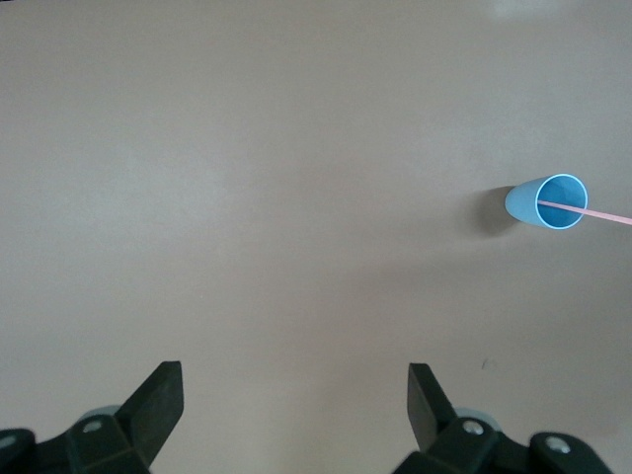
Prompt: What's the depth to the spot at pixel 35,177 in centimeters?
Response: 59.1

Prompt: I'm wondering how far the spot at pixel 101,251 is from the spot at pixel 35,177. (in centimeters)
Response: 15.1

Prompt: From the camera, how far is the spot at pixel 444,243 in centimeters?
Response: 63.8

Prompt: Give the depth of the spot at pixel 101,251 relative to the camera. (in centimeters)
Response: 60.7

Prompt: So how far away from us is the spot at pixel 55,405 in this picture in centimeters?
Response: 62.7

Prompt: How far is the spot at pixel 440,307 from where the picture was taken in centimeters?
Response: 64.8

